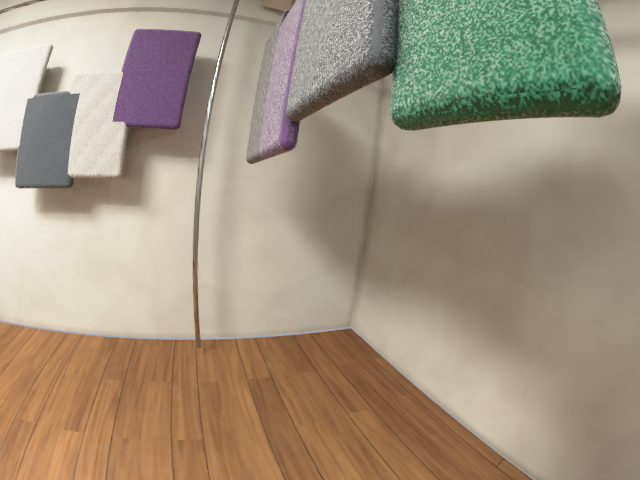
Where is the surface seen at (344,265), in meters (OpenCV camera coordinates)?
(0.167, 0.174, 1.830)

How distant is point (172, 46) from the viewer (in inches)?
37.13

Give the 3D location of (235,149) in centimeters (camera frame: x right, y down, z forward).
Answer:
(-46.8, -50.1, 138.4)

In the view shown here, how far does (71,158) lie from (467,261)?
6.349 feet

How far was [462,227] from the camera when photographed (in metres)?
1.122

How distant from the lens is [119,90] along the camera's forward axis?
892 mm

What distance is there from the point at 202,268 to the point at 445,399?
1499mm

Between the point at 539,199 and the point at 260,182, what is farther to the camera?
the point at 260,182

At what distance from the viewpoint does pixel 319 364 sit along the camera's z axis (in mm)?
1450

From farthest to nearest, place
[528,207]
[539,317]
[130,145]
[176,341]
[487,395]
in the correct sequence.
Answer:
[176,341] > [130,145] > [487,395] > [528,207] > [539,317]

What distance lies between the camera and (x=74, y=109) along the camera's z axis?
2.639 ft

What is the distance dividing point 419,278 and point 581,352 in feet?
2.982

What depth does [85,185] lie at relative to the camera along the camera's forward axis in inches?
41.65

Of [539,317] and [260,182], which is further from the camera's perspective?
[260,182]

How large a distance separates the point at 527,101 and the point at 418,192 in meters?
1.304

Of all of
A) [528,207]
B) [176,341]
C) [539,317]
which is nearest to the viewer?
[539,317]

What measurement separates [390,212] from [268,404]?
126.7 centimetres

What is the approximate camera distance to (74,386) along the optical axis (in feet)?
2.496

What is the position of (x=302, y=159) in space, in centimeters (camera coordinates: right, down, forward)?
(-10.4, -48.0, 155.5)

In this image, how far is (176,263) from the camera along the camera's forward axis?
1372mm

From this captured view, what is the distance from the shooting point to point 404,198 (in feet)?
4.907

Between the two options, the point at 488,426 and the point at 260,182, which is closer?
the point at 488,426

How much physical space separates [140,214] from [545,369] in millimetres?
2003
